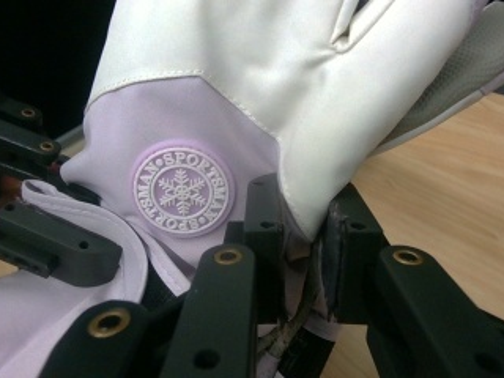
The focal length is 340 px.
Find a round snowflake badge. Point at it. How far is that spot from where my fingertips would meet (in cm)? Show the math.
Where the fingertips would meet: at (290, 215), depth ≈ 11.2 cm
Round snowflake badge: at (181, 183), depth ≈ 9.6 cm
Forward = object depth − fingertip depth = 9.6 − 11.2 = -1.6 cm
Right of the fingertips ≈ -3.2 cm
Down from the fingertips ≈ -1.0 cm
Straight-line distance = √(forward² + right² + down²) = √((-1.6)² + (-3.2)² + (-1.0)²) = 3.7 cm
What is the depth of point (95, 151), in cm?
9.9
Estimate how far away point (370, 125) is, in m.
0.085
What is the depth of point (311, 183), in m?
0.091
